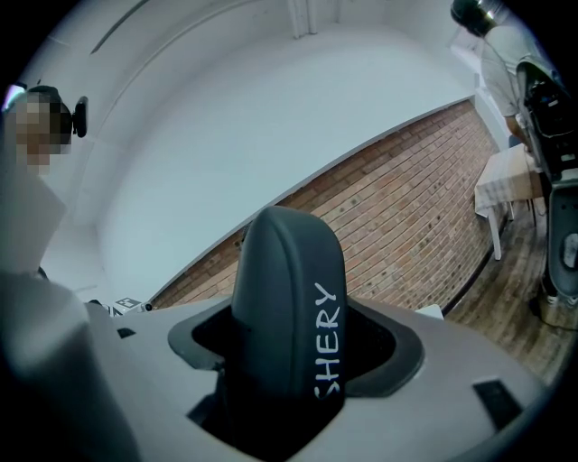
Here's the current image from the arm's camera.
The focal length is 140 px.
Query: Is it the brick wall @ <397, 226> or the surface at <305, 262> that's closer to the camera?
Result: The surface at <305, 262>
Query: Distance of the brick wall @ <397, 226> relative to the surface at <325, 291>?
Result: About 89.2 cm
Query: Quick one: the surface at <168, 207> nearer the lens than the surface at <290, 113>?
Result: No
